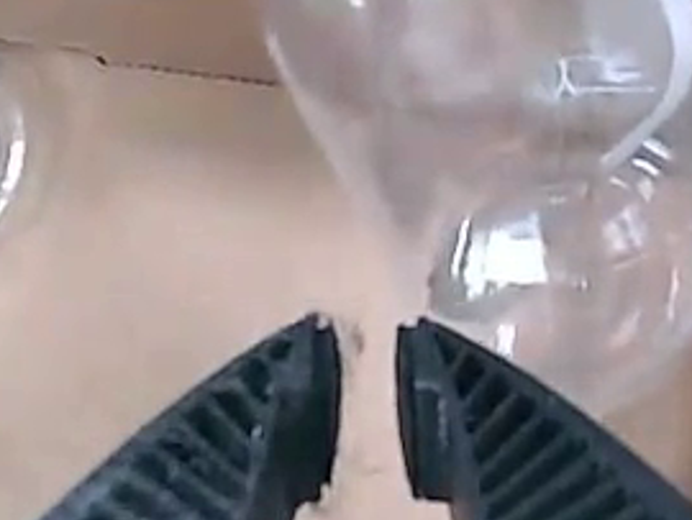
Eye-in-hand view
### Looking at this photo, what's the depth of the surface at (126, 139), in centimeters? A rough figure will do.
21 cm

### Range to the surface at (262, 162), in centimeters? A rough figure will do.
20 cm

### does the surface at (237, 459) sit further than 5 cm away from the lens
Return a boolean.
true

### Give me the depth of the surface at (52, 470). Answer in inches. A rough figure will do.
7 in

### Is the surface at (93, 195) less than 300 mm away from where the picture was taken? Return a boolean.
true

